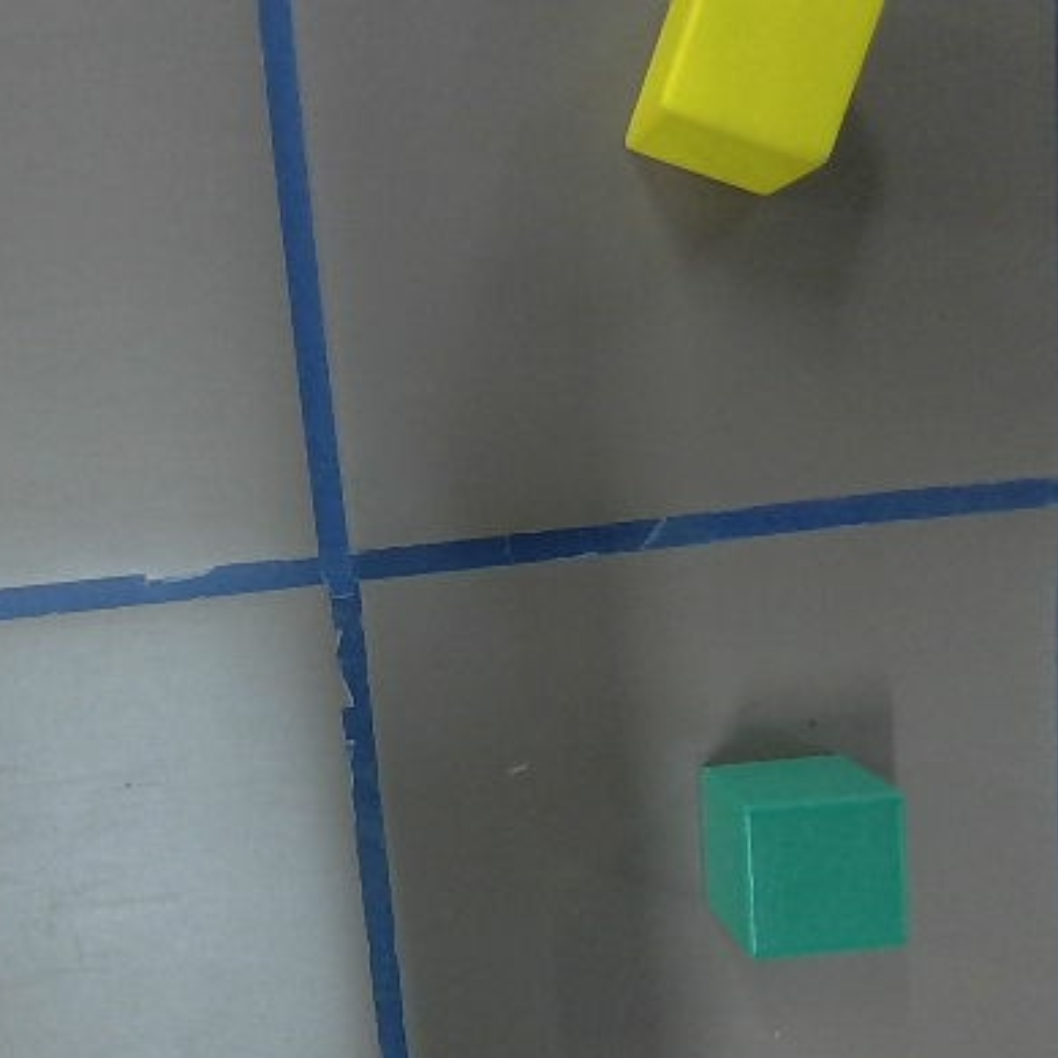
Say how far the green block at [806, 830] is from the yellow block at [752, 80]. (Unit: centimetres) About 21.4 cm.
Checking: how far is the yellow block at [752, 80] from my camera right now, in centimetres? About 34.3 cm.
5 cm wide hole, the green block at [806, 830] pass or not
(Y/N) N.
